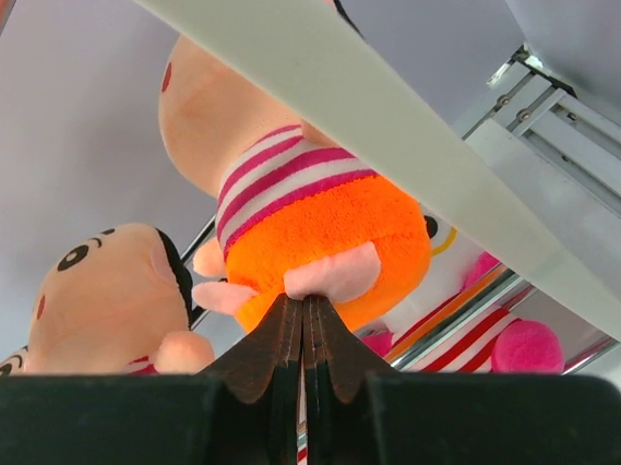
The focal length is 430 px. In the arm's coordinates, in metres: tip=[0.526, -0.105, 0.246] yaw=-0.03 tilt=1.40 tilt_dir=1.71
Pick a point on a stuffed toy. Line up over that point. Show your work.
Stuffed toy: pixel (310, 223)
Where the gripper would land: (295, 298)
Error right in the image: about 0.017 m
Error up in the image: about 0.019 m
Image right, in the arm's axes = (cos(yaw), sin(yaw)) = (cos(-0.03), sin(-0.03)) = (1.000, -0.030)
Image up, in the arm's axes = (-sin(yaw), cos(yaw)) = (0.030, 1.000)
Move = error right * image right + error up * image up = 0.017 * (1.000, -0.030) + 0.019 * (0.030, 1.000) = (0.018, 0.018) m
New position = tip + move = (0.526, -0.105) + (0.018, 0.018) = (0.544, -0.087) m
Length of the move = sqrt(0.018^2 + 0.018^2) = 0.025 m
Lined up before the move (within 0.02 m)? 0.025 >= 0.02, so no
